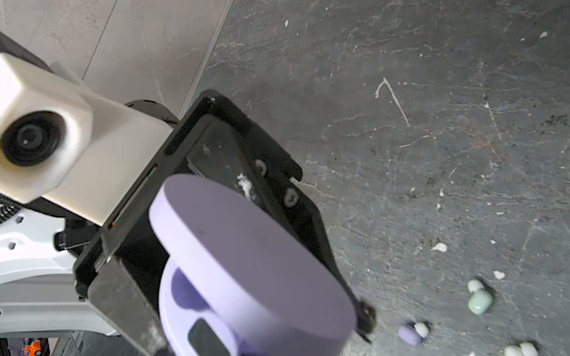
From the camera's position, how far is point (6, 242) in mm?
285

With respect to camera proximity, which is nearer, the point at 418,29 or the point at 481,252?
the point at 481,252

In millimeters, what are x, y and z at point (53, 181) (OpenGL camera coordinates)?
(-75, -1, -122)

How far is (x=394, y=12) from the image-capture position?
1.770 feet

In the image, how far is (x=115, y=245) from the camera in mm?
154

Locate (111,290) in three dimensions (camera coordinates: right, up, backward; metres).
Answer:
(-0.064, -0.039, -0.145)

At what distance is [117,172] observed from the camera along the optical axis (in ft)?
0.53

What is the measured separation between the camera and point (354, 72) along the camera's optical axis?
0.56 m

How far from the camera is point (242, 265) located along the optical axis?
0.294 ft

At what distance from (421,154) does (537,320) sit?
6.70 inches

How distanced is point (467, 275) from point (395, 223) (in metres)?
0.08

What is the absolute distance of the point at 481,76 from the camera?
18.35 inches

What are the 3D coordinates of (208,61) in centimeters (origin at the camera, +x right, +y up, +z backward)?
(-14.9, 20.8, -75.1)

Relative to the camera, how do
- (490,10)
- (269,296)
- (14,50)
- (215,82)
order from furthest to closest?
(215,82)
(490,10)
(14,50)
(269,296)

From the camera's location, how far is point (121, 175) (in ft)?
0.54

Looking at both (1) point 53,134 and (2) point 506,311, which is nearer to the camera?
(1) point 53,134

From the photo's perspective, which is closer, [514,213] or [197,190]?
[197,190]

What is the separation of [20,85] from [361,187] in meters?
0.45

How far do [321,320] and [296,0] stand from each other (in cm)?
63.1

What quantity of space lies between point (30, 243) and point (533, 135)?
44.9cm

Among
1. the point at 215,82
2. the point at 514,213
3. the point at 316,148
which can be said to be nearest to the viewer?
the point at 514,213

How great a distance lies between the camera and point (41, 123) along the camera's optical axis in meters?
0.11

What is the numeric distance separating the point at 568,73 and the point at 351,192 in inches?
9.09
